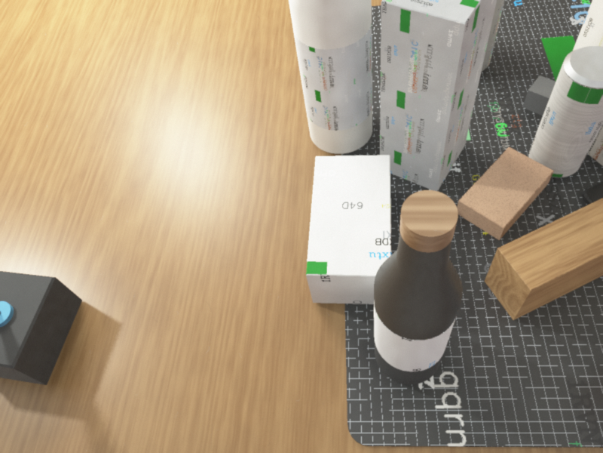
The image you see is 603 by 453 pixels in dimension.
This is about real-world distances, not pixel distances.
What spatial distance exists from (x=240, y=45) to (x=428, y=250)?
1.805 feet

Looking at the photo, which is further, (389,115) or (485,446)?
(389,115)

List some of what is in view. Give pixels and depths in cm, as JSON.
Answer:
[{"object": "box", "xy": [503, 192], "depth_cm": 52.1}, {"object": "cube", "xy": [539, 95], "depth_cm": 58.1}, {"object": "bottle", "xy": [417, 291], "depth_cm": 32.0}]

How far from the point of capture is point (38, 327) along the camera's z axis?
1.577 feet

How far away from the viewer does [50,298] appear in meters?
0.494

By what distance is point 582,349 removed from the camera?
45.5cm

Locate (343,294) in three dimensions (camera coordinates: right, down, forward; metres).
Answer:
(0.039, 0.064, 0.487)

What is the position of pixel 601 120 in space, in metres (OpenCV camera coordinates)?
(0.278, -0.098, 0.478)

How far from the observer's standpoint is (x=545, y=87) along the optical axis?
0.583 meters

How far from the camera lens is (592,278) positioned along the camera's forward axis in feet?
1.567

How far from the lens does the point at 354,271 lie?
45.3 cm

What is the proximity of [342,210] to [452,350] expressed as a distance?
0.533ft

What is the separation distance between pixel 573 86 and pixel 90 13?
718 millimetres

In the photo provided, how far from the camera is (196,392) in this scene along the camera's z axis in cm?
47.9

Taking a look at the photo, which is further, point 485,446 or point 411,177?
point 411,177

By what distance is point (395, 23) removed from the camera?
0.416 meters

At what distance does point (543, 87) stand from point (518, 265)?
10.21 inches

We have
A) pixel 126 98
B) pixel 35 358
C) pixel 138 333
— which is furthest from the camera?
pixel 126 98
